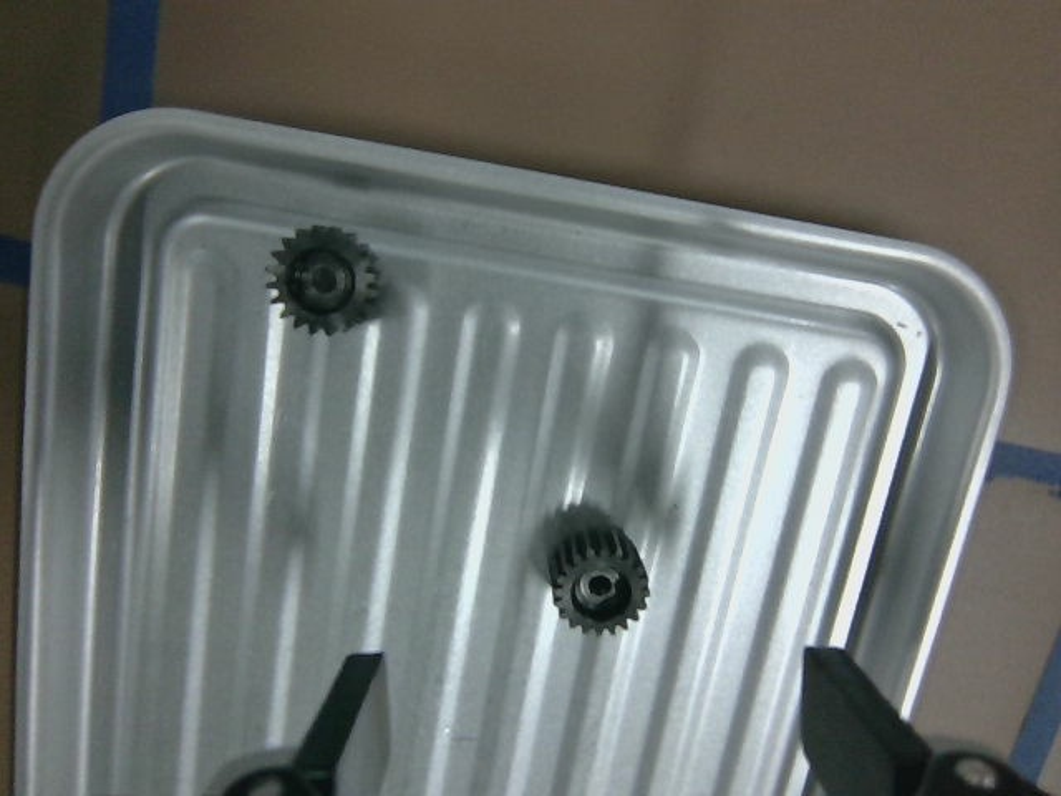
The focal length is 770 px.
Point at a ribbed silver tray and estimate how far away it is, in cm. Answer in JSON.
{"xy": [531, 189], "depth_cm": 15.1}
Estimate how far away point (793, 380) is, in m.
0.171
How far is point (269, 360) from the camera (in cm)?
16.6
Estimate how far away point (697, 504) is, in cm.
17.6
